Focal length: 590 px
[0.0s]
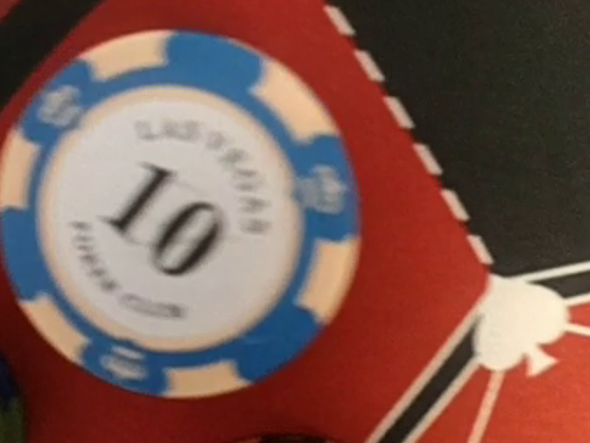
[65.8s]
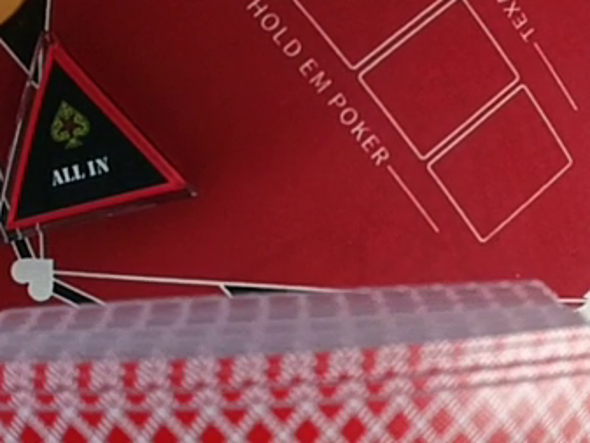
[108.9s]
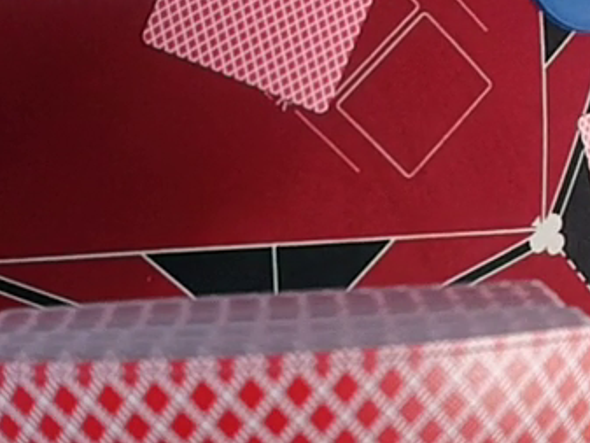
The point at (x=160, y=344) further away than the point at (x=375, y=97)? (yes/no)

No

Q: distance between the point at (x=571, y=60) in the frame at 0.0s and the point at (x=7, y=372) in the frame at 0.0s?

10.1 cm

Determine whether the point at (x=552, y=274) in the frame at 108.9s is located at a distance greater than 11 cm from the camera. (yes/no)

Yes

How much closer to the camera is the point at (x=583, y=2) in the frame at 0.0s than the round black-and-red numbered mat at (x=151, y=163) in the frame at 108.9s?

10.4 cm

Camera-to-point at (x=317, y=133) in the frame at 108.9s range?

18.9 cm

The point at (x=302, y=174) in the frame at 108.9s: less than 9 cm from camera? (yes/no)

No

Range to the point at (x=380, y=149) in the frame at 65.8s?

18.9 cm

